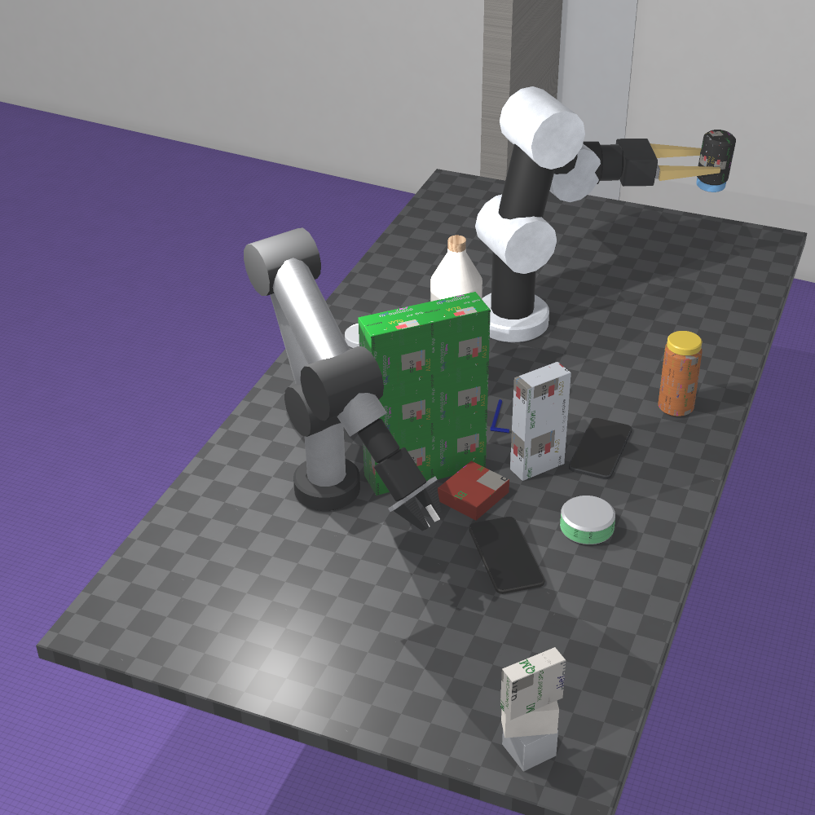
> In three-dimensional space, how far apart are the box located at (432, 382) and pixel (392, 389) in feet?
0.2 feet
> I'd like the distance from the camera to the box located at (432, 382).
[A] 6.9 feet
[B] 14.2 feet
A
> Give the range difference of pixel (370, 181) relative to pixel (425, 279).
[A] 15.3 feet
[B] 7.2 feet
B
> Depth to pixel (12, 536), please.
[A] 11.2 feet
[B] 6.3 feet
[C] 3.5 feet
A
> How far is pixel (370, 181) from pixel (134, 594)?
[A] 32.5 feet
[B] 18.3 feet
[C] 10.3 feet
C
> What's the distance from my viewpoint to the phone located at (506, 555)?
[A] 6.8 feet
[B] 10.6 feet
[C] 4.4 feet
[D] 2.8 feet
A
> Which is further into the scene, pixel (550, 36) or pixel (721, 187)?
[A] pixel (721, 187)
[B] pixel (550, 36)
B
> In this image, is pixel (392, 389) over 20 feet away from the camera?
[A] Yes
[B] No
B
